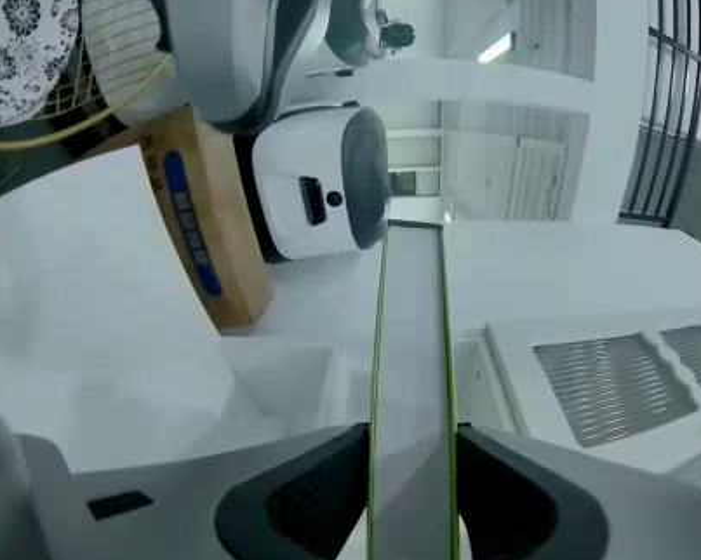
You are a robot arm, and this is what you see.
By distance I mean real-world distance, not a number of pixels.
How far is point [430, 275] located from point [307, 176]?
Answer:
73.8 cm
please estimate depth for point [430, 275]
Answer:
11.9 cm
Work out how far point [357, 117] is from the camera's viewpoint.
Answer:
76.7 cm
